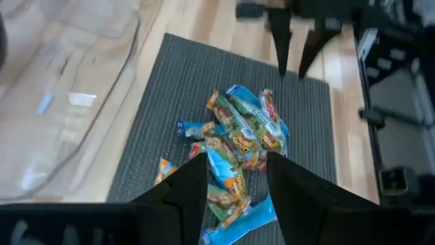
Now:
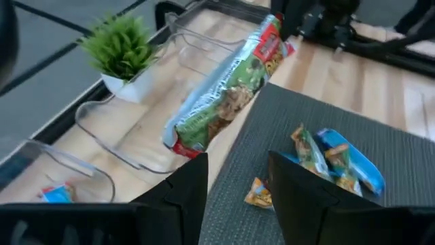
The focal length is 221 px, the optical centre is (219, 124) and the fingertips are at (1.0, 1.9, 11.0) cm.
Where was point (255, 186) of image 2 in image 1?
[162, 166]
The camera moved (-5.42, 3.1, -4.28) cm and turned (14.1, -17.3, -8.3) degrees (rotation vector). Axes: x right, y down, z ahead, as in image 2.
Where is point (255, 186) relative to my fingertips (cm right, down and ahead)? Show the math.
Same point in image 1: (162, 166)
Lens distortion: small
Without the rotation = (162, 166) rotated by (-14.1, 17.3, 8.3) degrees = (219, 219)
Shift in x = 219 - 255 = -36 px
Pixels from centre = 219 - 219 = 0 px
Depth = (focal length * move right - pixels from centre * move ahead) / shift = (221 * (-5.42) - 0 * (-4.28)) / (-36) = (-1197.82 - 0) / (-36) = -1197.82 / (-36) = 33.3 cm
Right of the camera = (x - centre x) * depth / focal length = (255 - 219) * 33.3 / 221 = 5.4 cm
Down from the camera = (y - centre y) * depth / focal length = (186 - 124) * 33.3 / 221 = 9.3 cm
From the fingertips = (right, down, depth) - fingertips = (5.4, 9.3, 33.3) - (1.0, 1.9, 11.0) = (4.4, 7.4, 22.3) cm
Would the fingertips close on that exact spot? no
